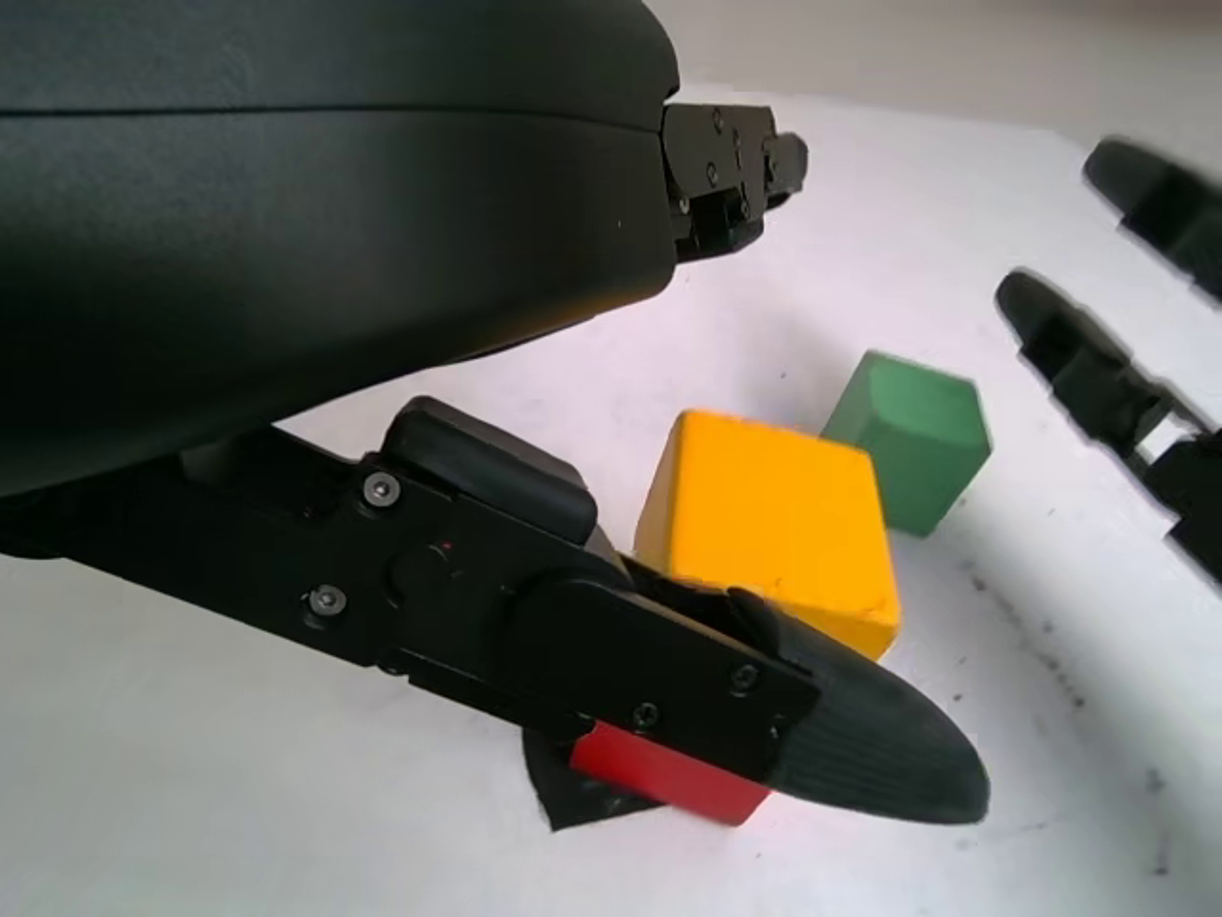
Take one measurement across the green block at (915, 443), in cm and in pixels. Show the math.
True size ≈ 5.9 cm
Endpoints: (842, 395), (971, 481)
Size in pixels = √((971 - 842)² + (481 - 395)²) = 155 px
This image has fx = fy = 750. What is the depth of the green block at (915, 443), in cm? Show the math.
Distance from the camera = focal length · true size / size in pixels = 750 · 5.9 / 155 = 28.5 cm
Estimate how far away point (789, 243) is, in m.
0.46
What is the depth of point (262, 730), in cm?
19.1
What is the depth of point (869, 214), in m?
0.52
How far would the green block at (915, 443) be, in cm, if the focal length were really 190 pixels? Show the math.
Distance from the camera = focal length · true size / size in pixels = 190 · 5.9 / 155 = 7.2 cm
